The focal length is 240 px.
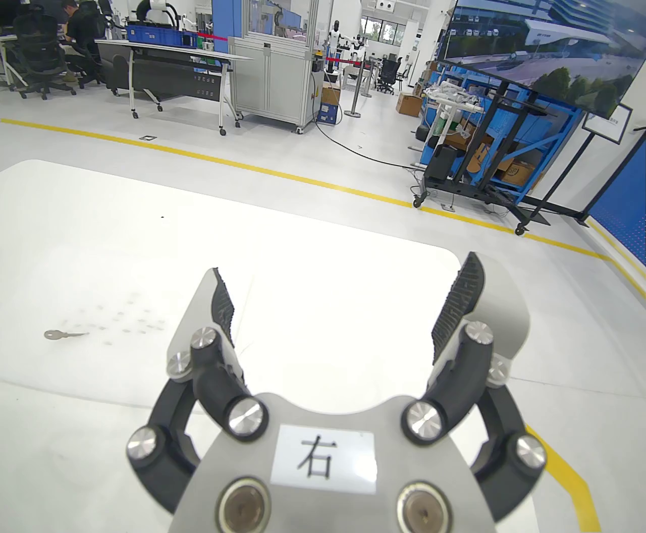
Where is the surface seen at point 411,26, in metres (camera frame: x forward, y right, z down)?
(5.354, 1.923, -5.285)

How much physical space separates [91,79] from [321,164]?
4.336 meters

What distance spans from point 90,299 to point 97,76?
555.8cm

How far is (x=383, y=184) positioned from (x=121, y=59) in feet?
12.509

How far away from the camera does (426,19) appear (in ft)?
17.331

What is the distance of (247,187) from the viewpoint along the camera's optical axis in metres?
1.988

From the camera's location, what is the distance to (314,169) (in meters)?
2.450

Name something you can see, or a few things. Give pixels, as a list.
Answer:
- key [62,333]

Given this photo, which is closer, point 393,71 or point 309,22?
point 309,22

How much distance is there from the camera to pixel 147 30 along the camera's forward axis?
7.076 ft

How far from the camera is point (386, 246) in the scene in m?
0.480

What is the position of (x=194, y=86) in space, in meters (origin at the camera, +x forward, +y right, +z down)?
(2.685, -1.560, -1.943)

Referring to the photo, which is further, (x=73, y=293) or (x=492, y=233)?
(x=492, y=233)

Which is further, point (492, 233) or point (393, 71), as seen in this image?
point (393, 71)

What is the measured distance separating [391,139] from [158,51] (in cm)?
317.7

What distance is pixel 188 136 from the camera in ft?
8.310

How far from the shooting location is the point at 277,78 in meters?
2.879

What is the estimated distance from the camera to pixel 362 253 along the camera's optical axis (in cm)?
45.0
